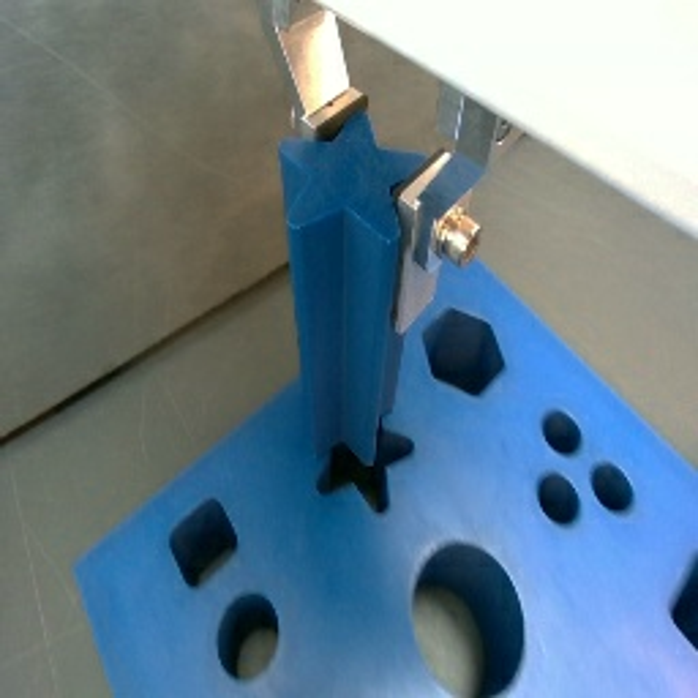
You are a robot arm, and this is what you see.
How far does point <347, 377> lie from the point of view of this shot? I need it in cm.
It's about 15.8cm away.

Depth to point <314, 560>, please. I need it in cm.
Its depth is about 17.0cm.

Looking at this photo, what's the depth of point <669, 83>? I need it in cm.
The depth is 6.0cm.

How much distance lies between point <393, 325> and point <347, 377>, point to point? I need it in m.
Around 0.025m.

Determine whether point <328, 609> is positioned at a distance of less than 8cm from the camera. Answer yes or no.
no

